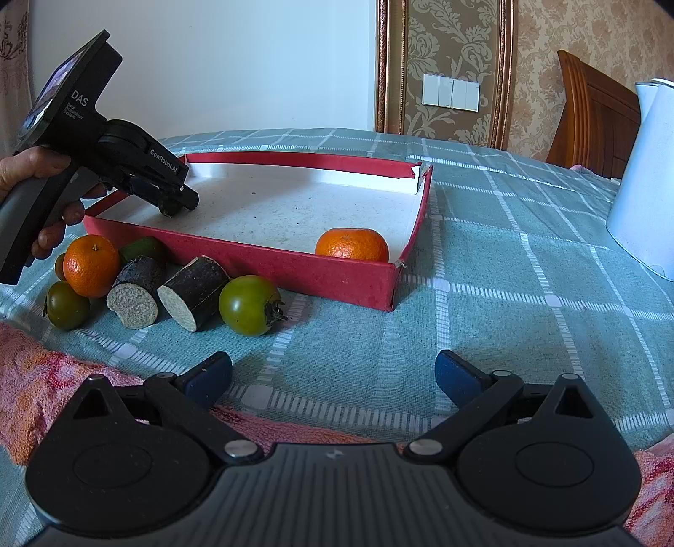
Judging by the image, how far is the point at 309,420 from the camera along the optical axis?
130mm

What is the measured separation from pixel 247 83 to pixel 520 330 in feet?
3.01

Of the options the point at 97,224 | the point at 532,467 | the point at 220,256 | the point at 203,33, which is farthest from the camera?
the point at 203,33

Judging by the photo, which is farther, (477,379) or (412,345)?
(412,345)

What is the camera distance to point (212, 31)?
0.64 meters

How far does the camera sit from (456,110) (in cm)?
75.0

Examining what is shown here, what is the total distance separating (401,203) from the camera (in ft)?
0.99

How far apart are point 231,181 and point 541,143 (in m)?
1.03

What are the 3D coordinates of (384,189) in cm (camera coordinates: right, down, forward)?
(5.4, -9.8, 32.4)

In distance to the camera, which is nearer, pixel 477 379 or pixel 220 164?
pixel 477 379

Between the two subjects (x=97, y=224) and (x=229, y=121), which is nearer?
(x=97, y=224)

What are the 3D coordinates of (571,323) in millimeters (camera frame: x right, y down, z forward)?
(165, 30, 172)

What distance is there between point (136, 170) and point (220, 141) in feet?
1.43

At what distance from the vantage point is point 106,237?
24.1 cm

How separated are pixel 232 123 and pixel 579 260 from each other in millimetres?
921

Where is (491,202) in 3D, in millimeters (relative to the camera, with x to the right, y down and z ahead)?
(184, -91, 328)

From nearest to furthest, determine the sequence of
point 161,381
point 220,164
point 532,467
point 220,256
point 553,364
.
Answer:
point 532,467 → point 161,381 → point 553,364 → point 220,256 → point 220,164

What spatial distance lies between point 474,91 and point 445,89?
0.09m

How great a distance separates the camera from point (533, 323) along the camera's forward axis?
17.6cm

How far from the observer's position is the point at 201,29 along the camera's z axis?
0.63m

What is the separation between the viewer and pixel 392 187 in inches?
12.63

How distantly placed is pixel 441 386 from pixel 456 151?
48.7 centimetres

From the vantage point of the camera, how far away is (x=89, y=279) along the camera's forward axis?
0.15 m
